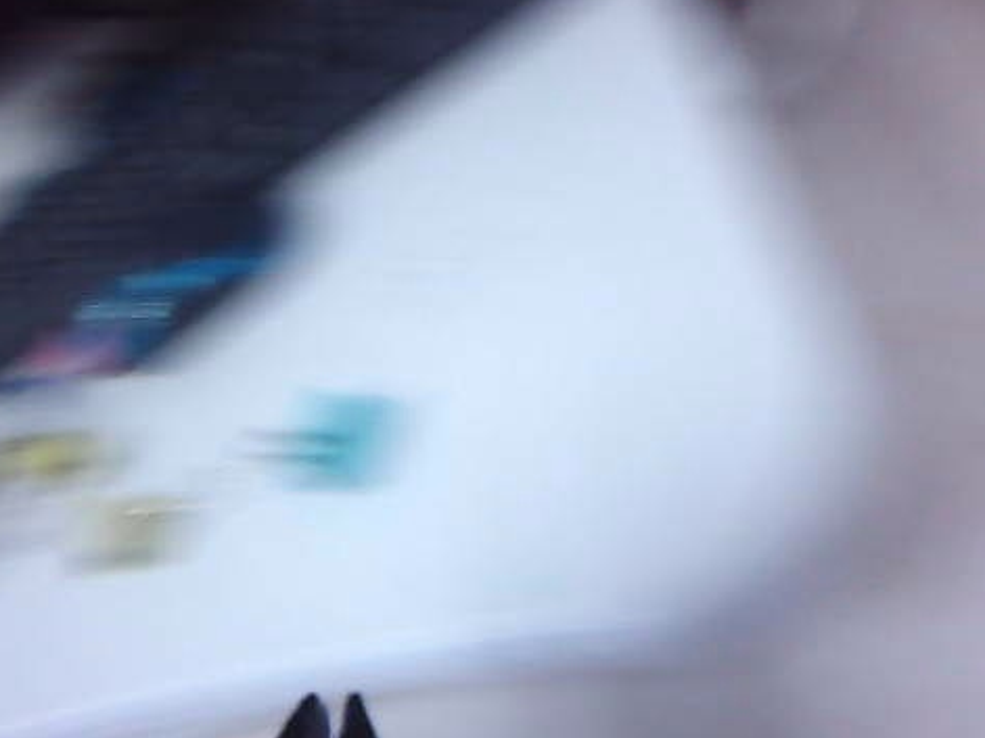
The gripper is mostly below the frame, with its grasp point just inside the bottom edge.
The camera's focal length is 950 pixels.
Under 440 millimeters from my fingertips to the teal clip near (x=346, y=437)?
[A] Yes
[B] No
A
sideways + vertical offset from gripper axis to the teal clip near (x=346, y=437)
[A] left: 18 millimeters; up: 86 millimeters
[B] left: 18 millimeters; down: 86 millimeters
B
